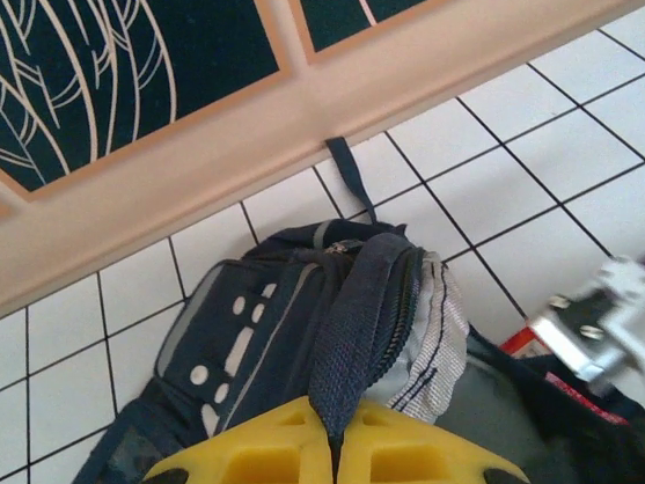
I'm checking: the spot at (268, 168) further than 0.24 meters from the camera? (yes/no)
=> yes
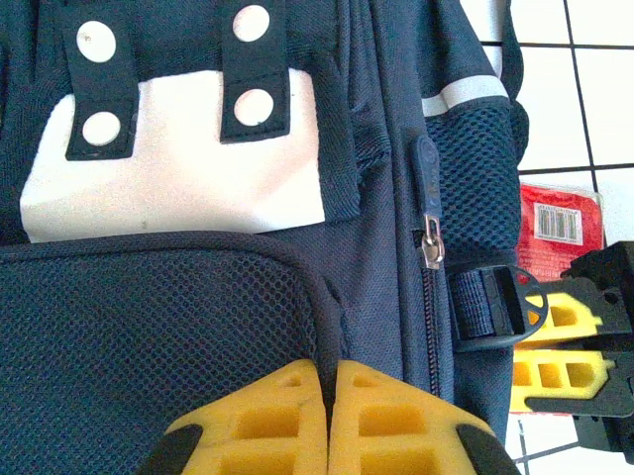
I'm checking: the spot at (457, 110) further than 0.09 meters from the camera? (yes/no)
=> yes
